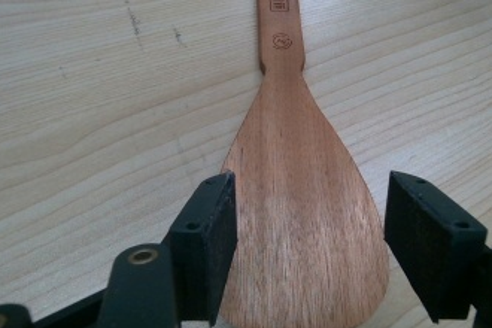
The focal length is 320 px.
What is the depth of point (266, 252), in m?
0.132
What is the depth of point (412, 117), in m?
0.175
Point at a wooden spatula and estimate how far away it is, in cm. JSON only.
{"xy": [306, 287], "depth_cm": 12.7}
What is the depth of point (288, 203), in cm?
14.1
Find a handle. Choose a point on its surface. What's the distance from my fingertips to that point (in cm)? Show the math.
Where the fingertips would meet: at (306, 200), depth ≈ 11.4 cm
Handle: at (282, 51), depth ≈ 17.5 cm
Ahead = object depth - fingertip depth = 17.5 - 11.4 = 6.1 cm
Right of the fingertips ≈ -0.8 cm
Down from the fingertips ≈ -7.7 cm
Straight-line distance = √(ahead² + right² + down²) = √(6.1² + (-0.8)² + (-7.7)²) = 9.9 cm
